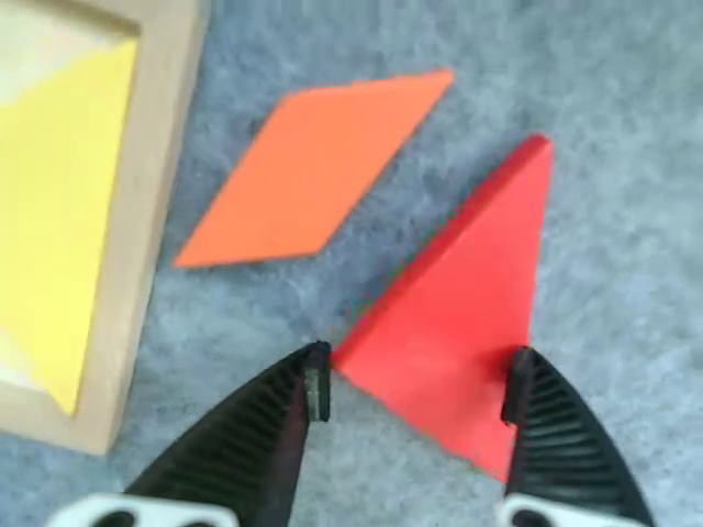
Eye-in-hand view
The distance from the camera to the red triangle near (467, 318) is 11.7cm.
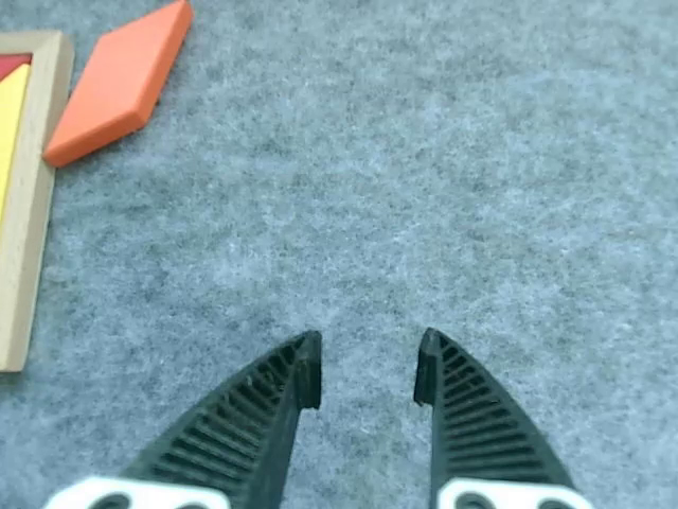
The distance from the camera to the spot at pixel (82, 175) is 16.6cm.
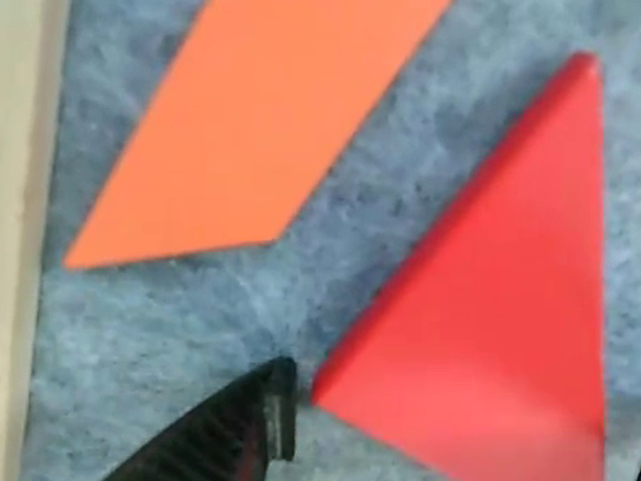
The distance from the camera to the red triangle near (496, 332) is 9.8cm.
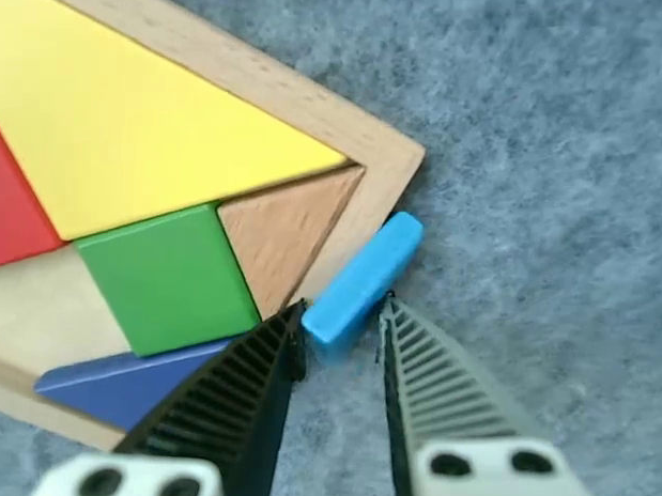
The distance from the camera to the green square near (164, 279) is 11.5cm.
